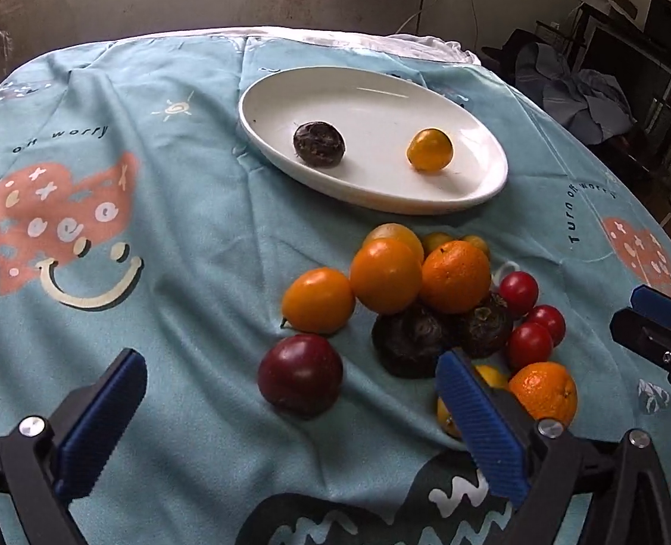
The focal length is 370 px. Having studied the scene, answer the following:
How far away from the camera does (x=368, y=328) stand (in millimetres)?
207

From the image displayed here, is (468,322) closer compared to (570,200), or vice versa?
(468,322)

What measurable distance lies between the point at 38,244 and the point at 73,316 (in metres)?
0.073

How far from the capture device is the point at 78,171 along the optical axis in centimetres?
23.0

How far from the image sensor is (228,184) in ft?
0.847

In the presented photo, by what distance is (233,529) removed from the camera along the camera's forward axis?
122mm

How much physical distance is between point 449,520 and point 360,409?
0.247 feet

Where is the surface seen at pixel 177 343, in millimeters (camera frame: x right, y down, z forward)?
(-78, 36, 169)

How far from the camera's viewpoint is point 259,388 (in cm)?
16.0

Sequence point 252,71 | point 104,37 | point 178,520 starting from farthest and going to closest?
point 104,37 > point 252,71 > point 178,520

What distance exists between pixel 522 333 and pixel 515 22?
150.1 cm

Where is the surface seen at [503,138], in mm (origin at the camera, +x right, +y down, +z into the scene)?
(205, -154, 384)

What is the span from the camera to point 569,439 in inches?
2.55

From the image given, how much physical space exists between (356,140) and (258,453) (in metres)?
0.279

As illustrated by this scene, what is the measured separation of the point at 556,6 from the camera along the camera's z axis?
3.368 ft

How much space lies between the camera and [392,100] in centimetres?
38.8

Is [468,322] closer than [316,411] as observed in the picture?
No

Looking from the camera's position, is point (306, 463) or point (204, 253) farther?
point (204, 253)

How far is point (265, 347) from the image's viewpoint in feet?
0.600

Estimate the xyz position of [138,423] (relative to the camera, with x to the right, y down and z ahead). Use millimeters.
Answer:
(-87, 71, 140)

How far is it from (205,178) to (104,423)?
21.8cm

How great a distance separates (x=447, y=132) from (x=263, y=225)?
0.248m

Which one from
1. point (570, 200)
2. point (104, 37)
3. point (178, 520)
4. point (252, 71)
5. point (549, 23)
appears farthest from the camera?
point (549, 23)
